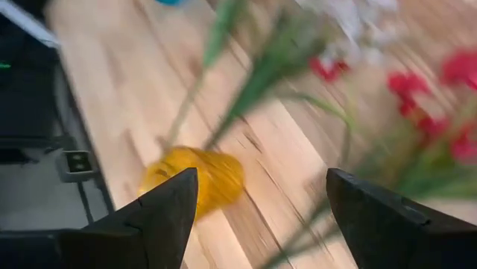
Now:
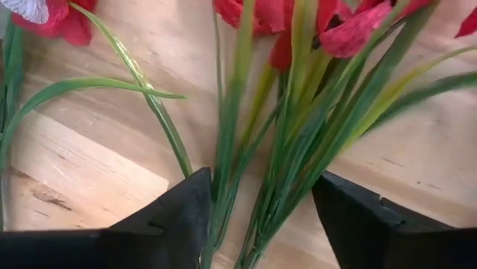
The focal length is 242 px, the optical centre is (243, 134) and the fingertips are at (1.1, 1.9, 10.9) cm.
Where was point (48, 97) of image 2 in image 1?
[291, 96]
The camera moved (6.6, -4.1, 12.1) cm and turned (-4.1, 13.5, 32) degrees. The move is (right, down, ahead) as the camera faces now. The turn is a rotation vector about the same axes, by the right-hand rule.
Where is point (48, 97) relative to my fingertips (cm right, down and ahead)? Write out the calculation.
In image 1: (291, 96)
Lens distortion: small
With the camera's turn undone = (291, 96) rotated by (4.1, -13.5, -32) degrees = (204, 75)
Parallax in x = 204 - 48 = 156 px
Pixels from centre = 204 - 243 = -39 px
Depth = (focal length * move right - pixels from centre * move ahead) / parallax = (242 * 6.6 - (-39) * 12.1) / 156 = (1597.2 - (-471.9)) / 156 = 2069.1 / 156 = 13.3 cm
Right of the camera ≈ -10.9 cm
Down from the camera ≈ -2.1 cm
Offset = (right, down, depth) - fingertips = (-10.9, -2.1, 13.3) - (1.1, 1.9, 10.9) = (-12.0, -4.0, 2.4) cm
If I closed now, would that point be between the fingertips? no
